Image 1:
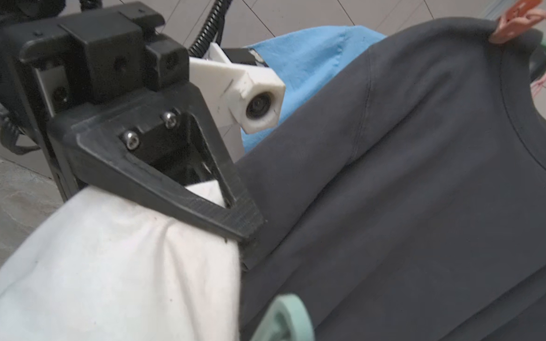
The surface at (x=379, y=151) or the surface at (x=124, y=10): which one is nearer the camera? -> the surface at (x=124, y=10)
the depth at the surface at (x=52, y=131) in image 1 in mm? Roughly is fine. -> roughly 128 millimeters
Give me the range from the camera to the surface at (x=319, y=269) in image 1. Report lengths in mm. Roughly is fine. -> roughly 349 millimeters
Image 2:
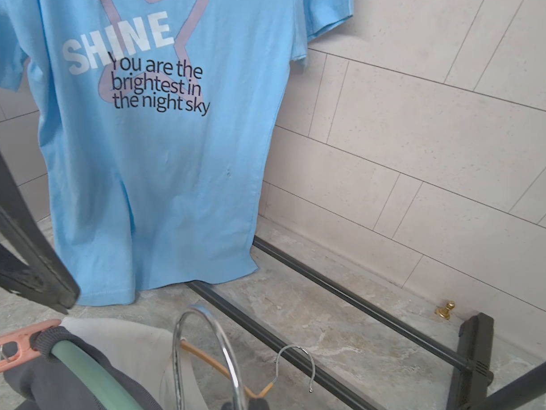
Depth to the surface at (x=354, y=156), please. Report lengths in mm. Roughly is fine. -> roughly 547 millimeters
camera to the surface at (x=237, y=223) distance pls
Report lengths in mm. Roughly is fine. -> roughly 566 millimeters
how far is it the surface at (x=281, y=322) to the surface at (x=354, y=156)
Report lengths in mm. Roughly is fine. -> roughly 295 millimeters
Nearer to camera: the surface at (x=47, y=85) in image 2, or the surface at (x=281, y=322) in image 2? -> the surface at (x=47, y=85) in image 2
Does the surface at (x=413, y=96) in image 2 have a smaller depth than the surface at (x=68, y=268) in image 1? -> no
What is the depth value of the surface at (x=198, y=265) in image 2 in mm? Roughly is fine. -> roughly 553 millimeters
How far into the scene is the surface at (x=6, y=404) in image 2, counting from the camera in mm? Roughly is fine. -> roughly 338 millimeters
